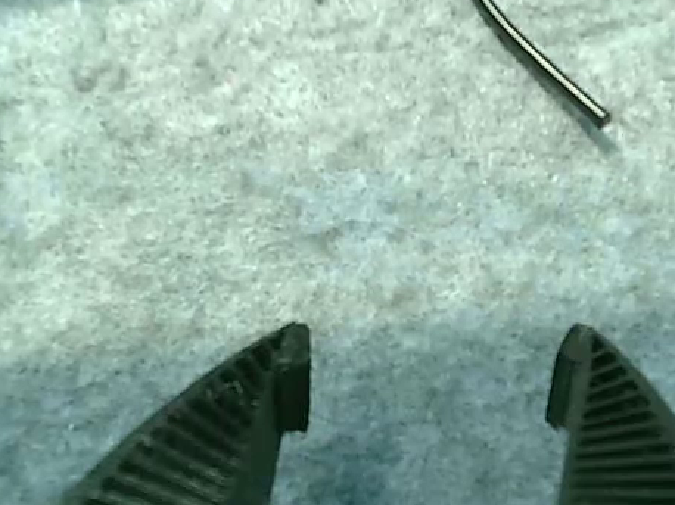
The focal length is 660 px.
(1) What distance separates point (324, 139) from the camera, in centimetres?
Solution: ~14.6 centimetres
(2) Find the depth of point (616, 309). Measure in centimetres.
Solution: ~13.6 centimetres
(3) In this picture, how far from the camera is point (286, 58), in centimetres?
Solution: ~14.9 centimetres
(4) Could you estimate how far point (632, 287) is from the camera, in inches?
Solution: ~5.4 inches
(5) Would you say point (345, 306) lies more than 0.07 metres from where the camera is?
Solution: Yes
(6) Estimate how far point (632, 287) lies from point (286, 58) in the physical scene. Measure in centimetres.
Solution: ~9.0 centimetres
